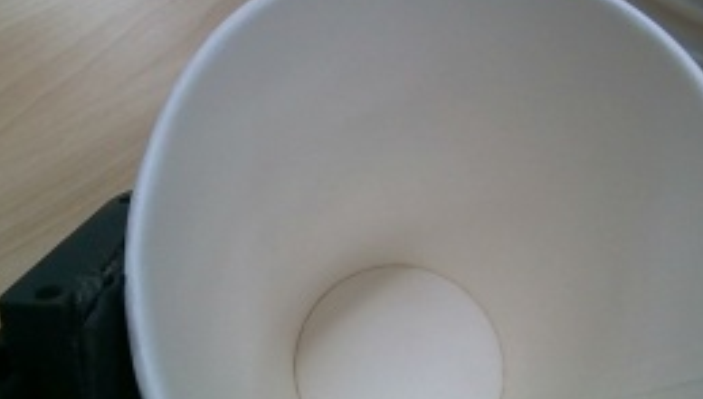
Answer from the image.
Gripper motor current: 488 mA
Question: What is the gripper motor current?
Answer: 488 mA

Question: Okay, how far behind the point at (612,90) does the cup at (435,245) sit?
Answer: 63 mm

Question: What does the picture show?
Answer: A close view down into an empty white cup on a light wood-grained surface, with a black object at its left side.

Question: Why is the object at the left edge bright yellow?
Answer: It isn't yellow; the object at the left edge is black.

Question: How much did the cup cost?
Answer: Can't tell from the photo.

